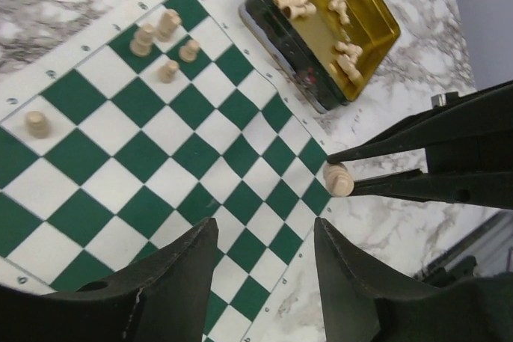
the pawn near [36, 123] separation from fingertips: 0.197 m
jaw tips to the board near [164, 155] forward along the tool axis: 0.144 m
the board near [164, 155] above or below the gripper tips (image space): above
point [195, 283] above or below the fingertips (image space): below
